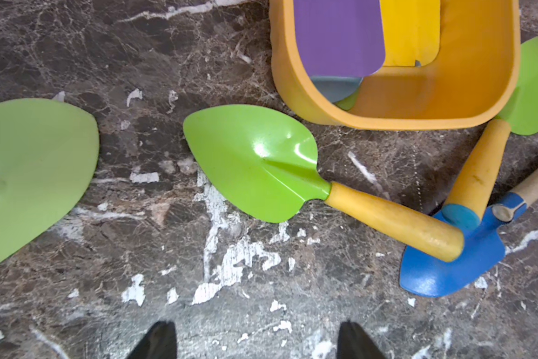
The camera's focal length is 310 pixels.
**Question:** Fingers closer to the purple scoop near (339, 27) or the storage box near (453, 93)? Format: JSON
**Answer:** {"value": "purple scoop"}

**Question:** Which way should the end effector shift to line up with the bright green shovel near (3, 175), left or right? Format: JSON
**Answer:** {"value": "left"}

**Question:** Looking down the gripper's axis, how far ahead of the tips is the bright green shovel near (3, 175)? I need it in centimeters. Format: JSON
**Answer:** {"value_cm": 10.1}

